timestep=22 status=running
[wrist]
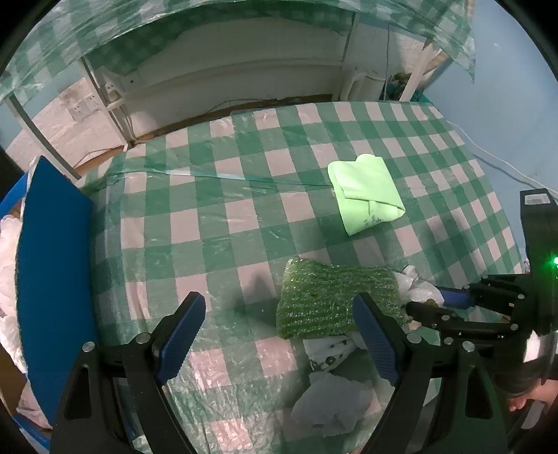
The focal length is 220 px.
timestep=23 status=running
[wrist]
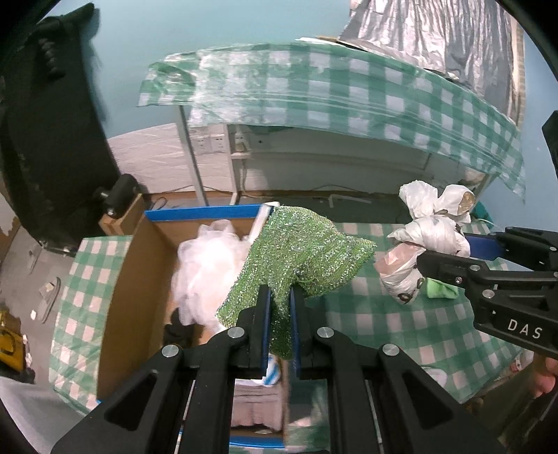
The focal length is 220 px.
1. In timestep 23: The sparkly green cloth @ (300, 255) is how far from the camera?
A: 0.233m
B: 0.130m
B
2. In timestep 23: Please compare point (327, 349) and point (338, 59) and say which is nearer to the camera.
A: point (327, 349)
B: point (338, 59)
A
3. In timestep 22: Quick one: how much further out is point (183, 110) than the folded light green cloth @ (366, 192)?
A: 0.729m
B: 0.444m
B
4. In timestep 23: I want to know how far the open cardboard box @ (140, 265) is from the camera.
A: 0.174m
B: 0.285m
B
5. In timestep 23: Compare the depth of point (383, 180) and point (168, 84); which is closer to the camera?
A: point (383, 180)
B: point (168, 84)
B
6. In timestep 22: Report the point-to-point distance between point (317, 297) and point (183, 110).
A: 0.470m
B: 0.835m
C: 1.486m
B
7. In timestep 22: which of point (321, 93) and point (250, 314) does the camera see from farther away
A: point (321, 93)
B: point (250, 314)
A
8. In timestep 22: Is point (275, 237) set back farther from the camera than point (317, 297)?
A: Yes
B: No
A
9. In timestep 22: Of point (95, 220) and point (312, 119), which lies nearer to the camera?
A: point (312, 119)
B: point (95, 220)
B
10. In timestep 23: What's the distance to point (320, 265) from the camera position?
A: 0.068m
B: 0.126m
B
